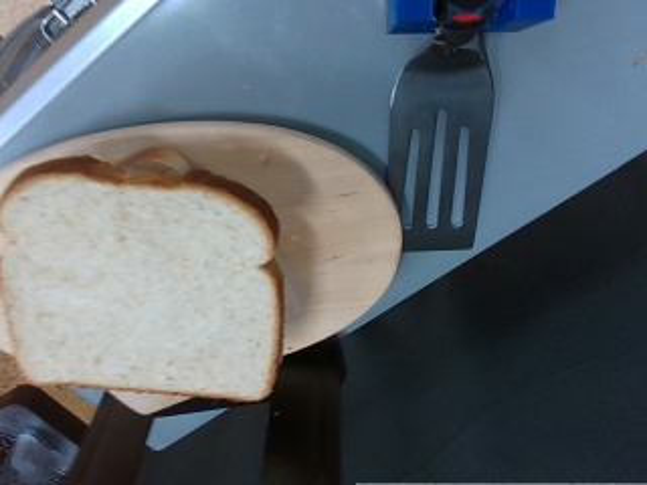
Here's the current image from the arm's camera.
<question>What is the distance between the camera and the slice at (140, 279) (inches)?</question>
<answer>The camera is 9.0 inches from the slice at (140, 279).</answer>
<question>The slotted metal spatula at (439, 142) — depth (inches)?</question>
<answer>It's about 10.4 inches away.</answer>
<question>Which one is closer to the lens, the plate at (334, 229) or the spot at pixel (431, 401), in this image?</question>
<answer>I'd say the plate at (334, 229).</answer>
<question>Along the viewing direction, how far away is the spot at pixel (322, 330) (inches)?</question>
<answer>I'd estimate 11.6 inches.</answer>
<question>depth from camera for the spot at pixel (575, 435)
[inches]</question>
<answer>It's 14.5 inches away.</answer>
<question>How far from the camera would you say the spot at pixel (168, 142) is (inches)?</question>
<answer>It's roughly 9.7 inches from the lens.</answer>
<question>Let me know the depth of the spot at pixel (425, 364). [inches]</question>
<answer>About 19.6 inches.</answer>
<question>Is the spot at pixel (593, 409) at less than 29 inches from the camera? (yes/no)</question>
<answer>yes</answer>
